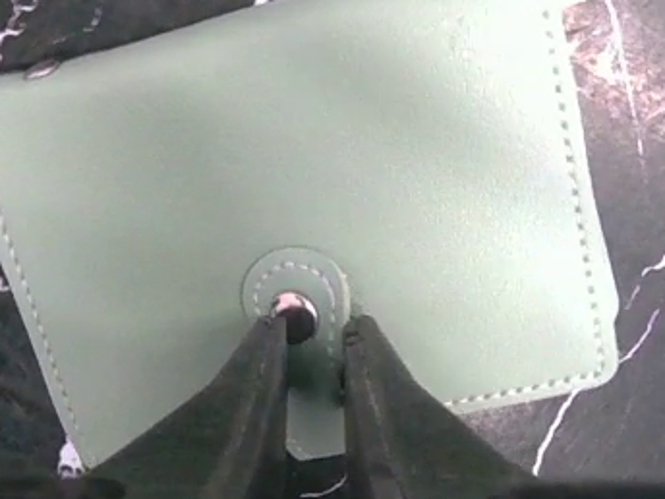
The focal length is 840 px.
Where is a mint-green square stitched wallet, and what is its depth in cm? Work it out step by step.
Position in the image: (319, 147)
Opposite edges: (18, 302), (584, 150)
Span in pixels = √((584 − 18)² + (302 − 150)²) = 586 px
Actual span ≈ 10.2 cm
Depth = focal length × actual span ÷ span in pixels = 840 × 10.2 ÷ 586 = 14.6 cm
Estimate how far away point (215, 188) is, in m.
0.142
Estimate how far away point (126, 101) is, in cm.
13.9
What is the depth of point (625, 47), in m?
0.154
